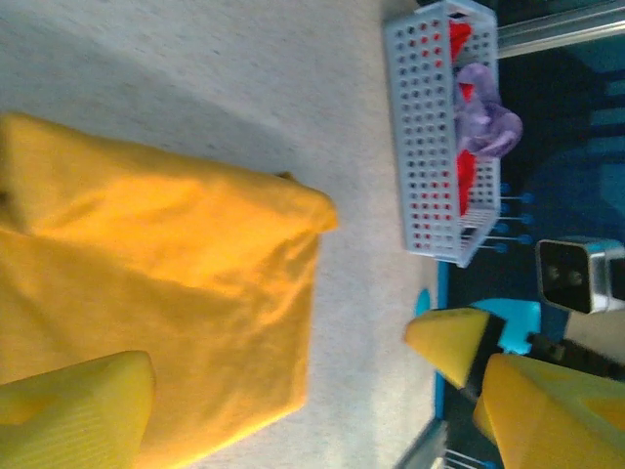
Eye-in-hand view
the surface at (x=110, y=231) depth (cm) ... 17.6
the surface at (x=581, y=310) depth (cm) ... 21.8
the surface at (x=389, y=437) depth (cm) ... 55.9
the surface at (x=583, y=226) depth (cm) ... 61.9
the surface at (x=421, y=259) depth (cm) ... 62.0
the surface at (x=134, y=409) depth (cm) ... 8.4
